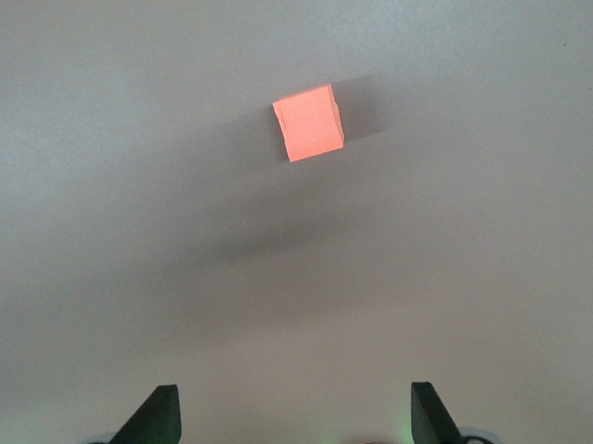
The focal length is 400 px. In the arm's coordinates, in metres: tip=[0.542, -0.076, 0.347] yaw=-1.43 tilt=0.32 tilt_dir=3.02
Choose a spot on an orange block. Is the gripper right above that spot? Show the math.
Orange block: at (308, 124)
Where the gripper would land: (333, 175)
Offset right in the image ≈ -0.024 m
Offset up in the image ≈ 0.068 m
Image right, in the arm's axes = (cos(yaw), sin(yaw)) = (cos(-1.43), sin(-1.43)) = (0.140, -0.990)
Image up, in the arm's axes = (-sin(yaw), cos(yaw)) = (0.990, 0.140)
Move = offset right * image right + offset up * image up = -0.024 * (0.140, -0.990) + 0.068 * (0.990, 0.140) = (0.064, 0.033) m
Goal = tip + move = (0.542, -0.076) + (0.064, 0.033) = (0.606, -0.043) m
Length of the move = sqrt(0.064^2 + 0.033^2) = 0.072 m
Lined up (within 0.02 m)? 0.072 >= 0.02, so no
